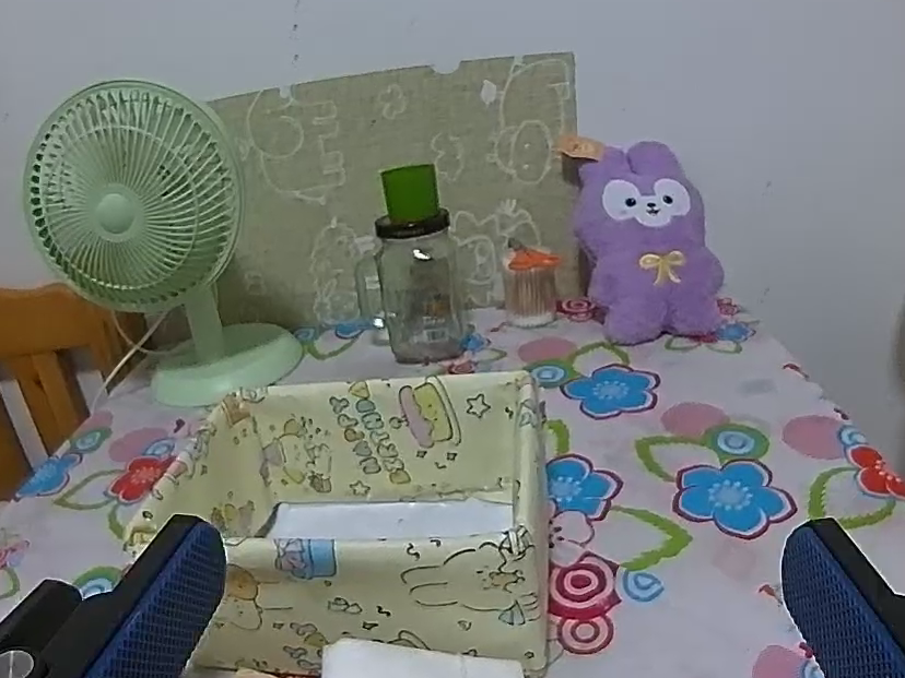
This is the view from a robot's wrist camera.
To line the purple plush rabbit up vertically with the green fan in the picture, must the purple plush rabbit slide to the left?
yes

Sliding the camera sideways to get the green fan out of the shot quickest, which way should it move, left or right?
right

